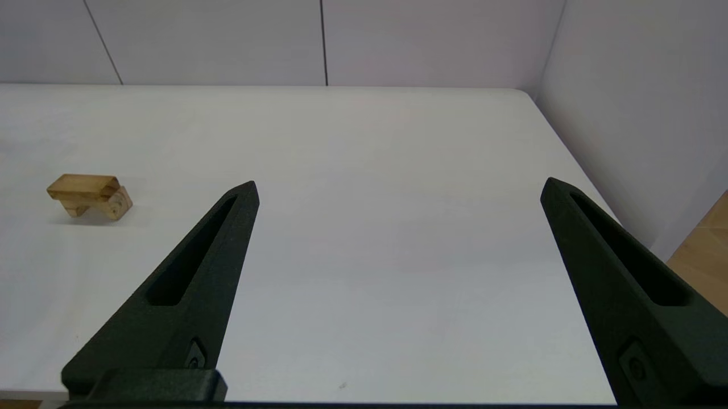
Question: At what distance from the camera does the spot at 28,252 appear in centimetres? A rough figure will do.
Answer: approximately 37 centimetres

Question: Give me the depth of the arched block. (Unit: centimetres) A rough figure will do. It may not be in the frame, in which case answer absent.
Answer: approximately 41 centimetres

